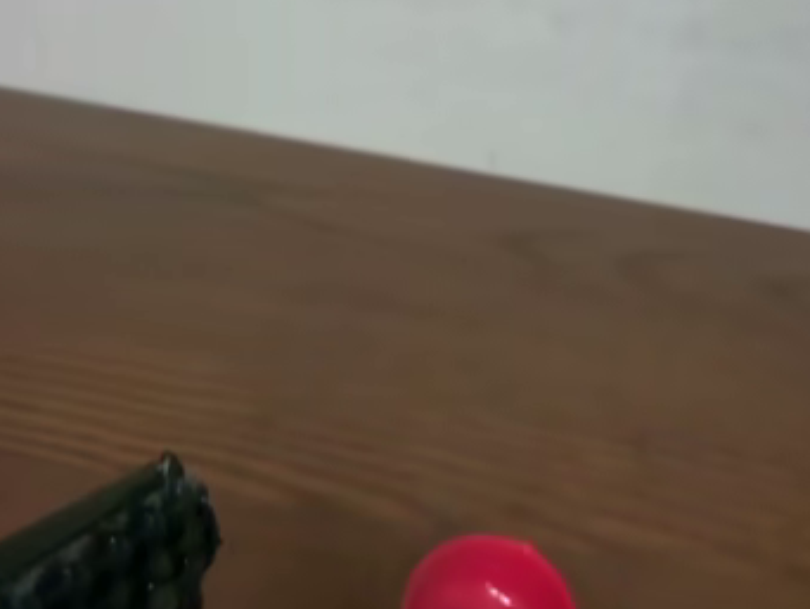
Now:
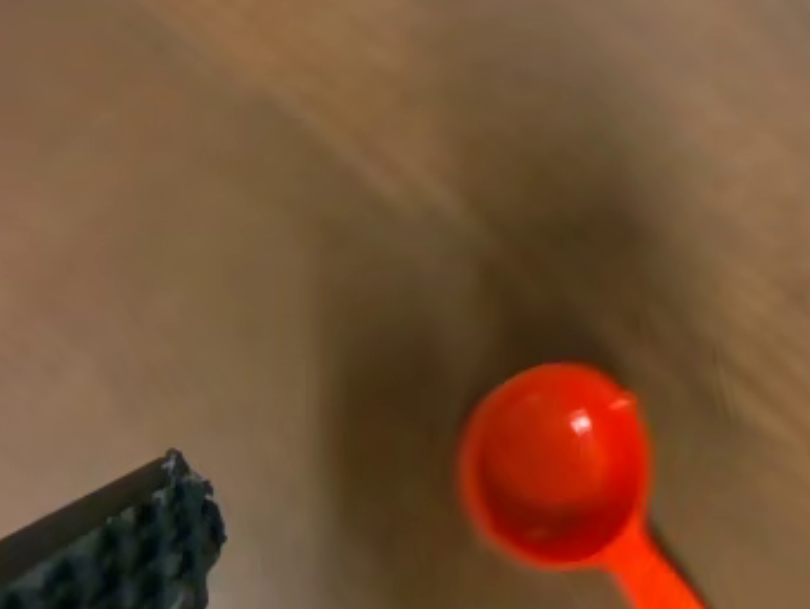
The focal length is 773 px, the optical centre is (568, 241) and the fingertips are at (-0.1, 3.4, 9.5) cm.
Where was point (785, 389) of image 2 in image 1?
[668, 513]
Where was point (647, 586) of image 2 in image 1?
out of view
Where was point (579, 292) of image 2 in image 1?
[460, 507]
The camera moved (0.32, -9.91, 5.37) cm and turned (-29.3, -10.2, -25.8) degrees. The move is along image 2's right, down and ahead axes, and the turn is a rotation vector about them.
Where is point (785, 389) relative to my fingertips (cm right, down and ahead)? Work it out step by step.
Same point in image 1: (668, 513)
Lens distortion: small
With the camera's turn undone = (668, 513) rotated by (29.3, 10.2, 25.8) degrees = (762, 167)
Shift in y = 167 − 389 = -222 px
Pixels from centre = 167 − 241 = -74 px
Depth = (focal length × move down − pixels from centre × move ahead) ÷ shift = (773 × (-9.91) − (-74) × 5.37) ÷ (-222) = (-7660.43 − (-397.38)) ÷ (-222) = -7263.05 ÷ (-222) = 32.7 cm
Right of the camera = (x − centre x) × depth ÷ focal length = (785 − 568) × 32.7 ÷ 773 = 9.2 cm
Down from the camera = (y − centre y) × depth ÷ focal length = (389 − 241) × 32.7 ÷ 773 = 6.3 cm
From the fingertips = (right, down, depth) − fingertips = (9.2, 6.3, 32.7) − (-0.1, 3.4, 9.5) = (9.3, 2.9, 23.2) cm
Is that point where the fingertips would close? no
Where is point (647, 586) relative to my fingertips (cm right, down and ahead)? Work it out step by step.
Same point in image 1: out of view, so can't triangulate
Estimated depth ≈ 25.7 cm
Right of the camera = (x − centre x) × depth ÷ focal length = (647 − 568) × 25.7 ÷ 773 = 2.6 cm
Down from the camera = (y − centre y) × depth ÷ focal length = (586 − 241) × 25.7 ÷ 773 = 11.5 cm
From the fingertips = (right, down, depth) − fingertips = (2.6, 11.5, 25.7) − (-0.1, 3.4, 9.5) = (2.7, 8.1, 16.2) cm
Is that point where the fingertips would close? no
